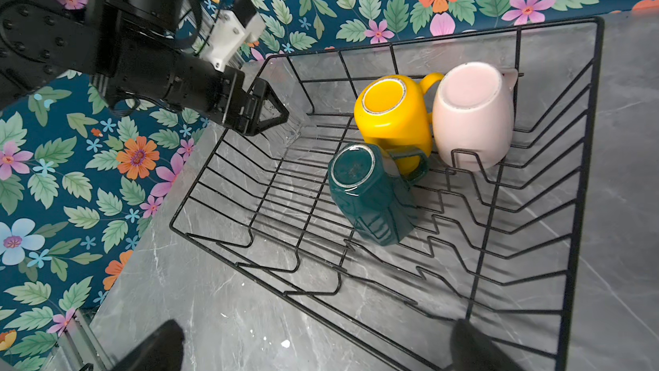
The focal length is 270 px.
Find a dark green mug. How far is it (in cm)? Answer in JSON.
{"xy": [369, 187], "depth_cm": 25.5}
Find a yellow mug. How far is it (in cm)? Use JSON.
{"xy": [390, 111], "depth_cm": 29.5}
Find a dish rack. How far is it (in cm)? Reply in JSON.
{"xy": [485, 264], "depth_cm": 30.0}
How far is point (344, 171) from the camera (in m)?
0.273
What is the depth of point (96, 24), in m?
0.232
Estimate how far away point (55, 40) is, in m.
0.212
